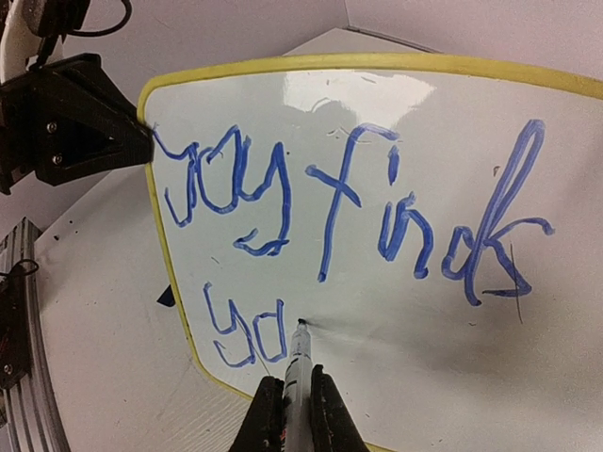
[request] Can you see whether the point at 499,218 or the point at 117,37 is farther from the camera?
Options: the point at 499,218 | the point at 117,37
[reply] the point at 117,37
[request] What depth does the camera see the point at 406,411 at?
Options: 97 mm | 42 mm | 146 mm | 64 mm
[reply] 146 mm
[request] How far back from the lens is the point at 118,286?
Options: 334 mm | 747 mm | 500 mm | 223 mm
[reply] 334 mm
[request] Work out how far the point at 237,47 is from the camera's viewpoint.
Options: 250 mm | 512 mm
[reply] 512 mm
